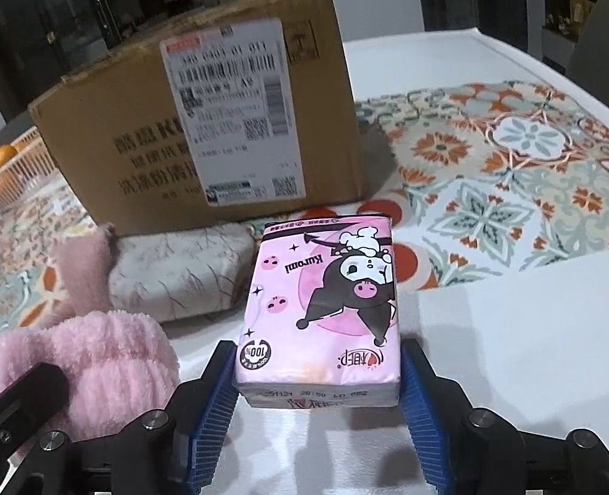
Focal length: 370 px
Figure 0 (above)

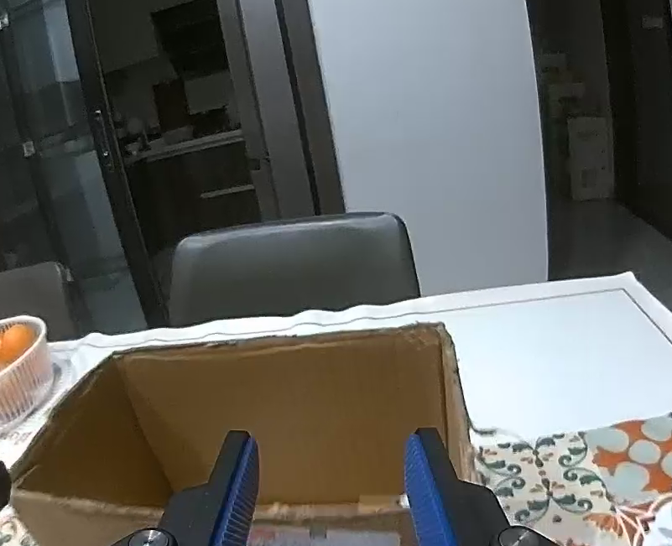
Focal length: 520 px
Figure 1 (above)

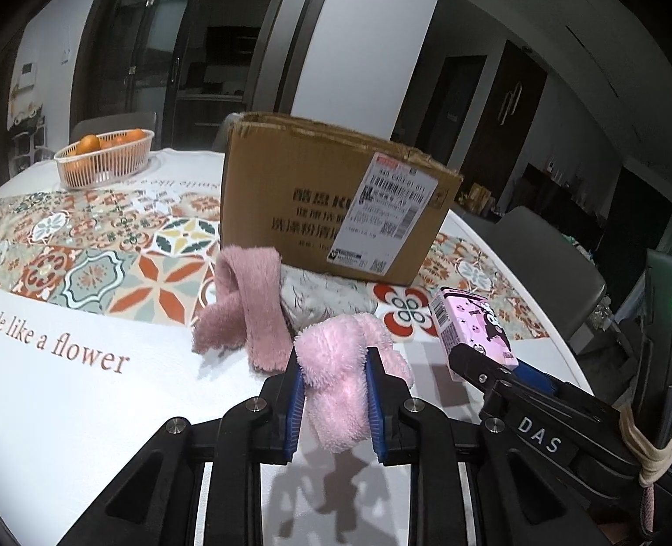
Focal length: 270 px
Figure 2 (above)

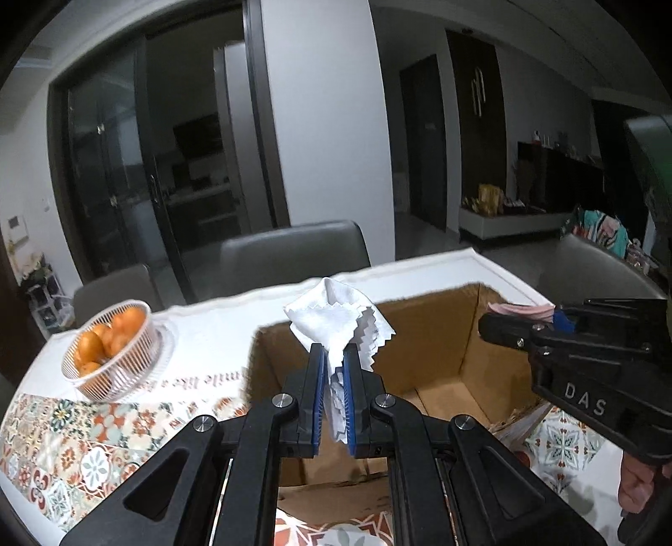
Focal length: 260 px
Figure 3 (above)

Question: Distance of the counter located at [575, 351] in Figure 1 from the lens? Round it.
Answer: The counter located at [575, 351] in Figure 1 appears at a camera distance of 50 cm.

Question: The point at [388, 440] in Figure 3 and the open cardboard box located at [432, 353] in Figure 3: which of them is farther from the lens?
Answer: When the point at [388, 440] in Figure 3 and the open cardboard box located at [432, 353] in Figure 3 are compared by camera distance, the farther is the open cardboard box located at [432, 353] in Figure 3.

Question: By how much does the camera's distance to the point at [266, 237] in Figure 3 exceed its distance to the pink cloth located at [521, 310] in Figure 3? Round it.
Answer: The extra depth of the point at [266, 237] in Figure 3 over the pink cloth located at [521, 310] in Figure 3 is 48 cm.

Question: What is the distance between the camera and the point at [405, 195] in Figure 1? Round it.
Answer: From where the picture was taken, the point at [405, 195] in Figure 1 is about 145 cm away.

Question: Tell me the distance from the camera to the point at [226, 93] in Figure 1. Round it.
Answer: The camera depth at the point at [226, 93] in Figure 1 is 352 cm.

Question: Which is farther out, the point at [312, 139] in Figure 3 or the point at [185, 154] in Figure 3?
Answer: Of the point at [312, 139] in Figure 3 and the point at [185, 154] in Figure 3, the one farther from the camera is the point at [185, 154] in Figure 3.

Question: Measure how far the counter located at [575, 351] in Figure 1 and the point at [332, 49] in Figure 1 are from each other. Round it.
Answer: The distance separating the counter located at [575, 351] in Figure 1 and the point at [332, 49] in Figure 1 is roughly 110 cm.

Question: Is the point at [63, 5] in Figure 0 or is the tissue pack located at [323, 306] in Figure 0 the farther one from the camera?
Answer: Comparing how far the point at [63, 5] in Figure 0 and the tissue pack located at [323, 306] in Figure 0 are from the camera, the farther is the point at [63, 5] in Figure 0.

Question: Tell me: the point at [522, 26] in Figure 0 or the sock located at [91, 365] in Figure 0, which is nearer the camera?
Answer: In the comparison between the point at [522, 26] in Figure 0 and the sock located at [91, 365] in Figure 0, the closer to the camera is the sock located at [91, 365] in Figure 0.

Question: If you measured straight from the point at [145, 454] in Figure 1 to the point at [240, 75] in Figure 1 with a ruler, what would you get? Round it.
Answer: The real-world distance between the point at [145, 454] in Figure 1 and the point at [240, 75] in Figure 1 is approximately 150 cm.

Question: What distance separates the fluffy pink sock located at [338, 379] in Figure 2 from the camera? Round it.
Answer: The estimated depth of the fluffy pink sock located at [338, 379] in Figure 2 from the camera is 10 cm.

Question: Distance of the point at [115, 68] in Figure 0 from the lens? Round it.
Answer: Measured from the camera, the point at [115, 68] in Figure 0 is 19 cm away.

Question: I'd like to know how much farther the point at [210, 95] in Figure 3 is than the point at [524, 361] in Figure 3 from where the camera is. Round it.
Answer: The front-to-back separation from the point at [524, 361] in Figure 3 back to the point at [210, 95] in Figure 3 is 213 cm.

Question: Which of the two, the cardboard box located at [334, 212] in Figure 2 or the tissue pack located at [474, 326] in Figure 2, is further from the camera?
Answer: Between the tissue pack located at [474, 326] in Figure 2 and the cardboard box located at [334, 212] in Figure 2, the one that lies farther from the camera is the cardboard box.

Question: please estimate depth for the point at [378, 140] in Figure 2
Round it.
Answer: From where the picture was taken, the point at [378, 140] in Figure 2 is about 35 cm away.

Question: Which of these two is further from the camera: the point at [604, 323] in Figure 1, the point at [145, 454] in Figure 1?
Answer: Of the point at [604, 323] in Figure 1 and the point at [145, 454] in Figure 1, the one farther from the camera is the point at [604, 323] in Figure 1.

